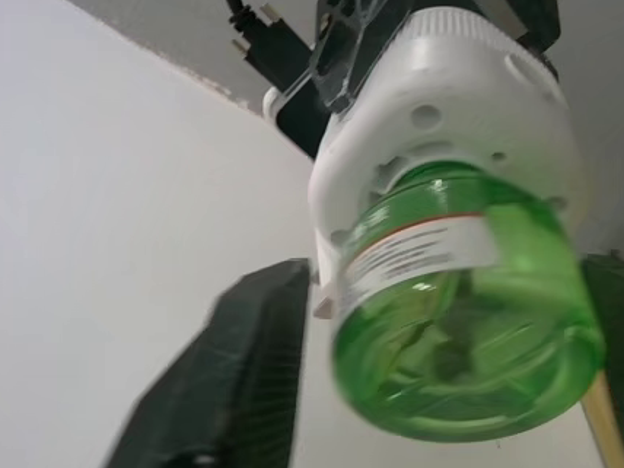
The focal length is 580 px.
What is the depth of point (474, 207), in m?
0.096
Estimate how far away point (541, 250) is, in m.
0.092
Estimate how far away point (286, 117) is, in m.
0.203
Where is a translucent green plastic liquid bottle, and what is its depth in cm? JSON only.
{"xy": [470, 338], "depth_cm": 9.2}
